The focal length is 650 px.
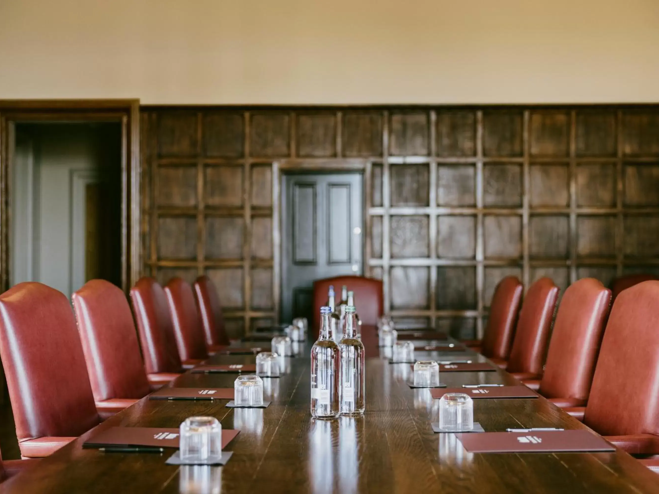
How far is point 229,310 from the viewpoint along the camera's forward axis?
5804mm

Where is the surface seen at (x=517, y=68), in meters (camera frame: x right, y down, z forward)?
(1.65, -1.56, 5.72)

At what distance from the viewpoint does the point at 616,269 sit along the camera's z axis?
570 cm

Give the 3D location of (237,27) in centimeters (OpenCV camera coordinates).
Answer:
(-82, -194, 576)

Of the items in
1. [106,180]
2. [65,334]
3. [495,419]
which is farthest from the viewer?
[106,180]

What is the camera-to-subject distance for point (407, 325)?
5.59 m

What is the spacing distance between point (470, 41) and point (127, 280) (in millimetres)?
3692

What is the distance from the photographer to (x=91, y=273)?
26.2 feet

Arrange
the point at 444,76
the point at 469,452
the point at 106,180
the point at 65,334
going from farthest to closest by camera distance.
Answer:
the point at 106,180 > the point at 444,76 > the point at 65,334 > the point at 469,452

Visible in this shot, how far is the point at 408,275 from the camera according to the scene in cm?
578

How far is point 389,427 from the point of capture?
1548 mm

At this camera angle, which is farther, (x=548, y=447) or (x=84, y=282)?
(x=84, y=282)

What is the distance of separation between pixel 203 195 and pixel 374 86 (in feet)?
5.88

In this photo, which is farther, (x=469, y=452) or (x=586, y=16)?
(x=586, y=16)

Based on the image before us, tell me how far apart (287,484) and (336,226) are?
481 centimetres

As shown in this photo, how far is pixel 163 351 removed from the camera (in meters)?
3.24

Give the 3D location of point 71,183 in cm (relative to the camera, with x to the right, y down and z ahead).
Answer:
(-314, -77, 795)

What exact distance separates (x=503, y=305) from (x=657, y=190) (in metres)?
2.64

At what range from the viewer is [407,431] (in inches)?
59.6

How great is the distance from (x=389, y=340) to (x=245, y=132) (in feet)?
10.2

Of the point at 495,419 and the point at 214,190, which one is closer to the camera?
the point at 495,419

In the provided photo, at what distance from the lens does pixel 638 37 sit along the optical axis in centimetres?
570

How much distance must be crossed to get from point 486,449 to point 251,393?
0.72 metres
